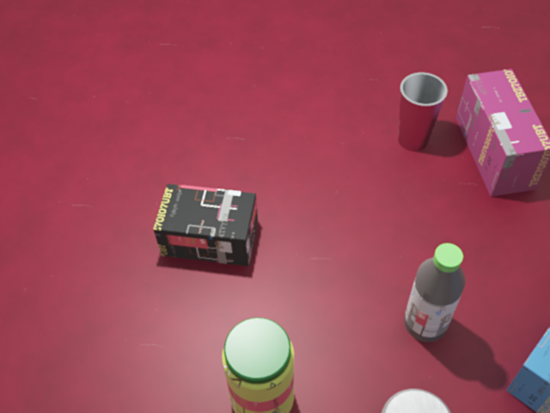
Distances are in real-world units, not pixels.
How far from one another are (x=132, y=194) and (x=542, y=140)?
598 mm

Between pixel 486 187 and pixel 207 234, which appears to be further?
pixel 486 187

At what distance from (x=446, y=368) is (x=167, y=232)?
40.2 cm

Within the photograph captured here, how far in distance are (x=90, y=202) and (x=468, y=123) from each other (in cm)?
59.0

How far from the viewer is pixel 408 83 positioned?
3.357 feet

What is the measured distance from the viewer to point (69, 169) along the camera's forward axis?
107.0 centimetres

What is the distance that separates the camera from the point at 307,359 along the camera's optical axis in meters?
0.879

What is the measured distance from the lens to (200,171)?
1.062 m

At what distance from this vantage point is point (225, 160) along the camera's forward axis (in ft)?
3.525

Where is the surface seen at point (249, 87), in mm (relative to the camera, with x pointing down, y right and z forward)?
(-202, -43, 1167)

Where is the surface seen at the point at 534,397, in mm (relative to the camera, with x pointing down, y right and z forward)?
(225, 307, 813)

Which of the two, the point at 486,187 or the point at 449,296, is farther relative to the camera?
the point at 486,187

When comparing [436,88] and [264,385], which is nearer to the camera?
[264,385]

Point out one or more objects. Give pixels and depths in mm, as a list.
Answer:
- bottle (435,294): 794 mm
- box (503,132): 969 mm

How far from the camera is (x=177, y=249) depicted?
3.124 ft

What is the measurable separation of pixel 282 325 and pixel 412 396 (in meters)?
0.192

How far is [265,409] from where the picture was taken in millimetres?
774

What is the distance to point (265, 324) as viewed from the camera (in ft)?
2.446
